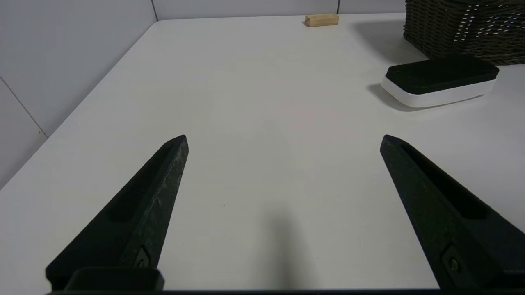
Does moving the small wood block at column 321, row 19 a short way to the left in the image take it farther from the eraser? Yes.
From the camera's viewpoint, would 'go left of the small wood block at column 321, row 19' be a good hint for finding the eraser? No.
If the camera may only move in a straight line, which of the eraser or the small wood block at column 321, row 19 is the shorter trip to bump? The eraser.
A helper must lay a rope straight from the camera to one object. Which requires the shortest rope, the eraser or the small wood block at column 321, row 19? The eraser.
